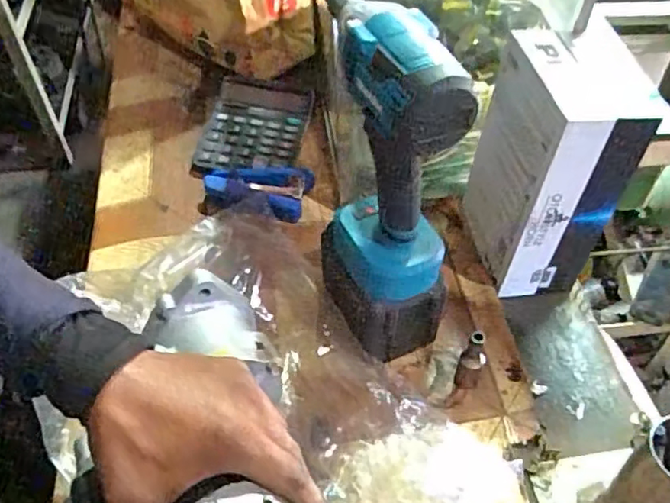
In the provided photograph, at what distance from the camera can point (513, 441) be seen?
50.3 centimetres

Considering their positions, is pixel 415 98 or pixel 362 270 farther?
pixel 362 270

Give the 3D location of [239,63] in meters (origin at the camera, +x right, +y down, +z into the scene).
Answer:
(-0.132, -0.260, 0.872)

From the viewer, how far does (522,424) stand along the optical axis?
513 mm

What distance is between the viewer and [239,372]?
0.38 m

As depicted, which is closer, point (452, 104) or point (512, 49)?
point (452, 104)

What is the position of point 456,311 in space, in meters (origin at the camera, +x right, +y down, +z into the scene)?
(0.124, 0.060, 0.608)

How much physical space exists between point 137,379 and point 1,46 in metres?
1.89

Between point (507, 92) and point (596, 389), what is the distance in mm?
285

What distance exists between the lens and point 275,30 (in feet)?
2.79

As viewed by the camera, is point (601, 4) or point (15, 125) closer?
point (601, 4)

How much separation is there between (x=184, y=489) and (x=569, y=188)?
1.245 ft

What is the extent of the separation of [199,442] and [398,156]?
0.23m

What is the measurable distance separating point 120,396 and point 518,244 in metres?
0.37

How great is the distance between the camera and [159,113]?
0.84 metres

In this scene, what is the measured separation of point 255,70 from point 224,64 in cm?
4.2

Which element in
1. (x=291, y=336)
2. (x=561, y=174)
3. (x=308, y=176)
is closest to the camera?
(x=561, y=174)

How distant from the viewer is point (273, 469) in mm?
343

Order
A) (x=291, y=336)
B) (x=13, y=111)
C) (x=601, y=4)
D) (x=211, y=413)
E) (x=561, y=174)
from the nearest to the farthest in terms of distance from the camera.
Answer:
(x=211, y=413) → (x=561, y=174) → (x=291, y=336) → (x=601, y=4) → (x=13, y=111)

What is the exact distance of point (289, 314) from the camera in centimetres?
59.5

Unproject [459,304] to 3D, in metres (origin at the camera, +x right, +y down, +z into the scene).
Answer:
(0.127, 0.054, 0.611)

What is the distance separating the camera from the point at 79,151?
2.27 m

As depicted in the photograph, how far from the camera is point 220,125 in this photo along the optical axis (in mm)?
783
